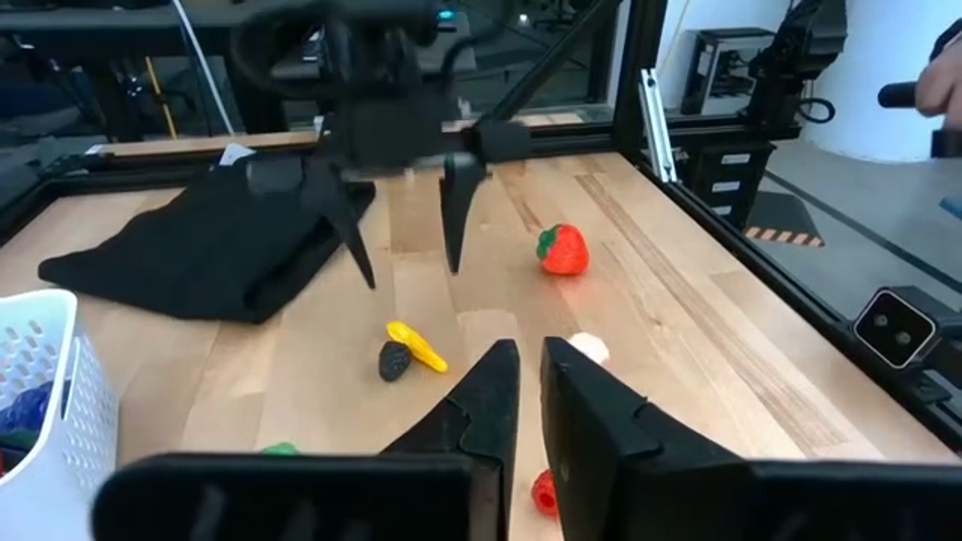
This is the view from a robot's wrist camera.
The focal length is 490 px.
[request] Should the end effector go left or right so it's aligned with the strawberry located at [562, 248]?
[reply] Right
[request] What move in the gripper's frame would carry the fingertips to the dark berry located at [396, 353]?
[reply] 7.3 centimetres left / 11.2 centimetres down / 20.4 centimetres forward
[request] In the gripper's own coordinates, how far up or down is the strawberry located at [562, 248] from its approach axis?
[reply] 6.8 centimetres down
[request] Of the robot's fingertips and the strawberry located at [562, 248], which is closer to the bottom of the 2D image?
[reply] The robot's fingertips
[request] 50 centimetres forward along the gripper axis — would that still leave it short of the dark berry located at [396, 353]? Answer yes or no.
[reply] No
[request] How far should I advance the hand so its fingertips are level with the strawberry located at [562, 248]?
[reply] 31.1 centimetres
